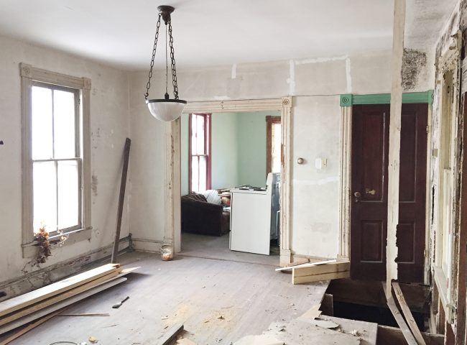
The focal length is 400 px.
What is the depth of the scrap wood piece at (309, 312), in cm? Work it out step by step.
Edge pixels: (300, 318), (320, 303)
Actual span ≈ 24.1 cm
Apparent span = √((320 − 300)² + (318 − 303)²) = 25 px
Distance = focal length × actual span ÷ apparent span = 400 × 24.1 ÷ 25 = 385.6 cm
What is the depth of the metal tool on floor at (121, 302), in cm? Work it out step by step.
Edge pixels: (112, 308), (129, 296)
Actual span ≈ 21.6 cm
Apparent span = √((129 − 112)² + (308 − 296)²) = 21 px
Distance = focal length × actual span ÷ apparent span = 400 × 21.6 ÷ 21 = 411.4 cm
